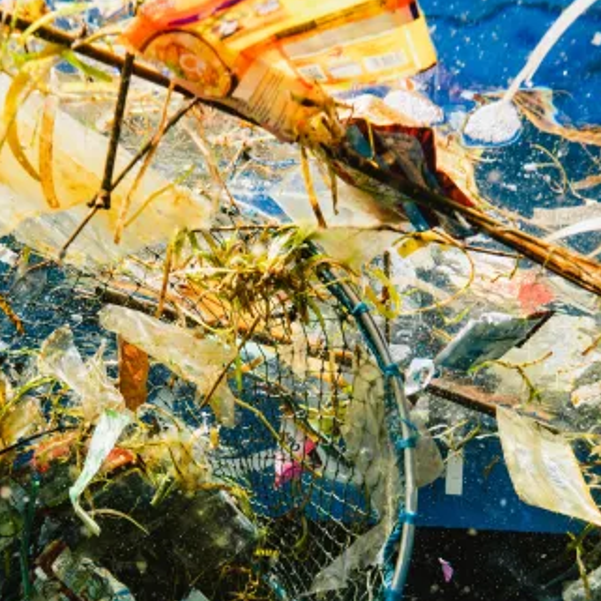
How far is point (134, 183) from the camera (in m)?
0.414
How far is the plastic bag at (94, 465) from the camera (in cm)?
50.0
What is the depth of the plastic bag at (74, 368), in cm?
57.6
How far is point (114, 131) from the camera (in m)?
0.401
